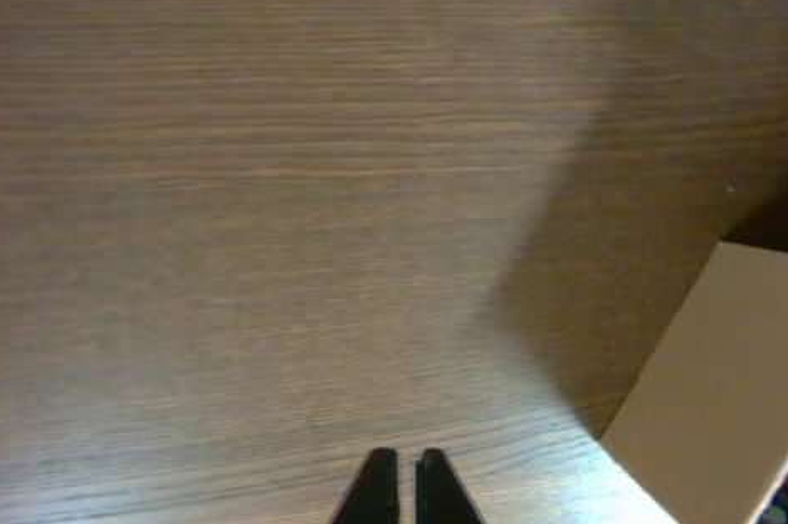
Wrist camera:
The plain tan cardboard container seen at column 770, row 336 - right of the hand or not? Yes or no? Yes
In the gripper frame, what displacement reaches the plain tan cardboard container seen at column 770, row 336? 0.160 m right; 0.058 m down; 0.137 m forward
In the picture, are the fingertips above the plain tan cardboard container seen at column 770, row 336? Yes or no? No
